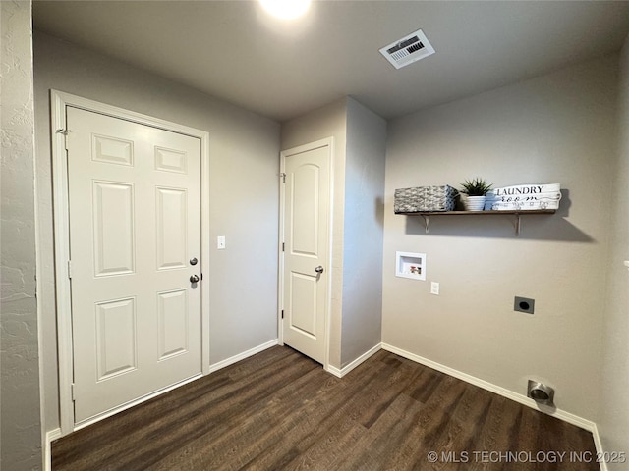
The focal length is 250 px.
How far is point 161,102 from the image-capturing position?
1872mm

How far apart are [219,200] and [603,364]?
2984mm

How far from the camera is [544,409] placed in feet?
5.86

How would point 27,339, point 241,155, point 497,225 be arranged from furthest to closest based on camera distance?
point 241,155 → point 497,225 → point 27,339

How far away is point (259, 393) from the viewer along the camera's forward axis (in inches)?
77.0

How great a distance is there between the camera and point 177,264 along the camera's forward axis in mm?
1996

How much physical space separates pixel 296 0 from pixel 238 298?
222cm

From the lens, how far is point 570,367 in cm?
170

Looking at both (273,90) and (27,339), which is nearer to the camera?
(27,339)

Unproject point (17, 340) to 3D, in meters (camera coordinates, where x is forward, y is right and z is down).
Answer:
(0.80, -0.97, 0.34)

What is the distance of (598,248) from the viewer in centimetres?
161

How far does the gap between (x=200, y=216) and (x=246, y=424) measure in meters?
1.59

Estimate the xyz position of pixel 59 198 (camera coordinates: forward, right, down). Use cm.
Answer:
(149, -154, -22)

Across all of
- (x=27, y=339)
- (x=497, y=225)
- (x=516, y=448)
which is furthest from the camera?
(x=497, y=225)

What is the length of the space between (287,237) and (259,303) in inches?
29.3

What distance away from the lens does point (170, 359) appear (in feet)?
6.48

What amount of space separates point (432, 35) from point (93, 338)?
9.27 ft

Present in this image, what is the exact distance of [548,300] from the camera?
177 cm

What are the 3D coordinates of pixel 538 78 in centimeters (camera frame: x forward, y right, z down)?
(179, 163, -115)

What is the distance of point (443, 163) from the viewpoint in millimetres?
2242

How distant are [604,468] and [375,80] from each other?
9.07ft

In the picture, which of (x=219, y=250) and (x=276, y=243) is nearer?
(x=219, y=250)

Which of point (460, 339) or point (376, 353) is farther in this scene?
point (376, 353)
